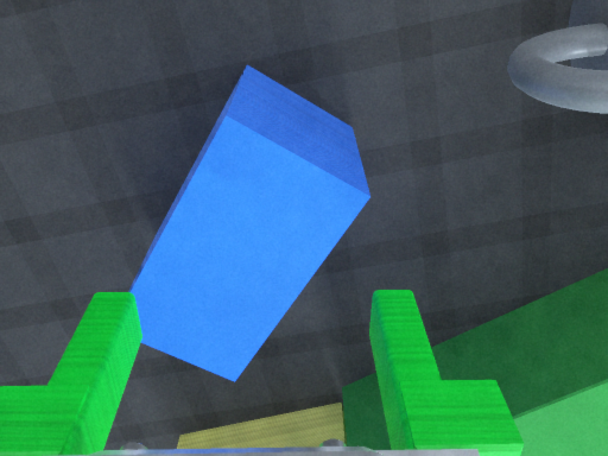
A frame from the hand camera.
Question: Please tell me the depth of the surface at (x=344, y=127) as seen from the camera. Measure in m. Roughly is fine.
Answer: 0.20 m, roughly.

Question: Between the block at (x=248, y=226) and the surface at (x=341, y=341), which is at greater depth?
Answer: The surface at (x=341, y=341) is further away.

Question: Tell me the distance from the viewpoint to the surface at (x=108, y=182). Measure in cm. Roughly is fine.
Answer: I'd estimate 22 cm.

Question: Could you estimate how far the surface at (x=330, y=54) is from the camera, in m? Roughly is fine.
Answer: It's about 0.19 m away.

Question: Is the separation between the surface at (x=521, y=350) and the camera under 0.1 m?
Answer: Nope

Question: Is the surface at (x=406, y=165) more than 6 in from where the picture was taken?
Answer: Yep

